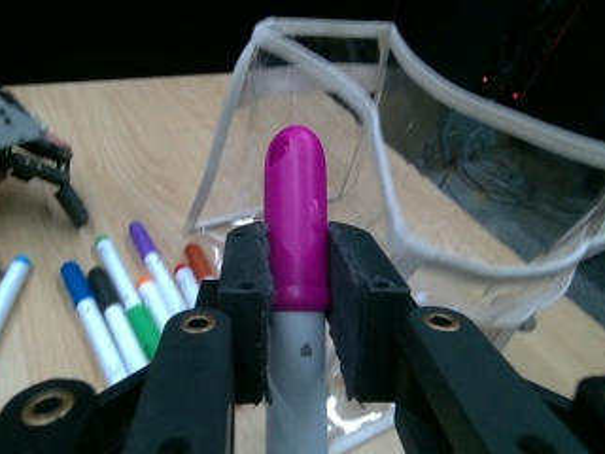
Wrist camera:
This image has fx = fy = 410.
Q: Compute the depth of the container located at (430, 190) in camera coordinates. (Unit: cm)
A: 57.8
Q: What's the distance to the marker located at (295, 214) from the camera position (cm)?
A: 10.4
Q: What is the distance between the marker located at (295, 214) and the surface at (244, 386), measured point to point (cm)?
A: 4.5
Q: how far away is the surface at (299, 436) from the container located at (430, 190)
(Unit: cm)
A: 52.8
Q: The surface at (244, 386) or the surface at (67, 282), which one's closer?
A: surface at (244, 386)
